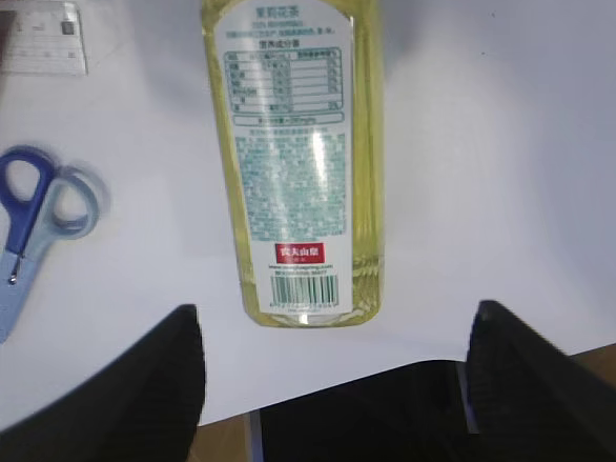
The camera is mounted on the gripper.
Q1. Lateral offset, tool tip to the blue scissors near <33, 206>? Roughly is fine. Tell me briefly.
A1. Something like 15 centimetres to the left.

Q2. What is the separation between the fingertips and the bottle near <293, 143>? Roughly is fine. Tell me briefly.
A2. My estimate: 7 centimetres.

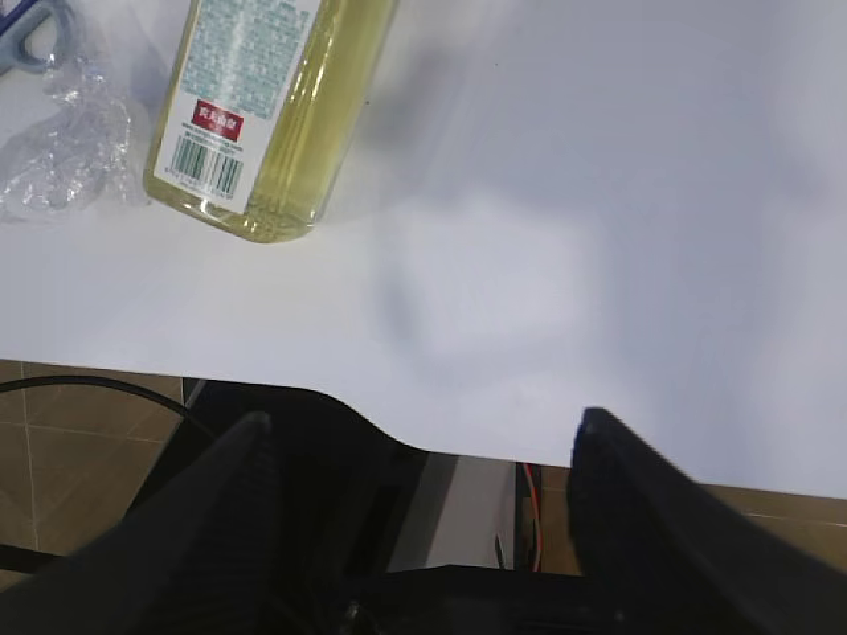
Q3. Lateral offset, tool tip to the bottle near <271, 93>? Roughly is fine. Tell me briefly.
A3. Something like 5 centimetres to the left.

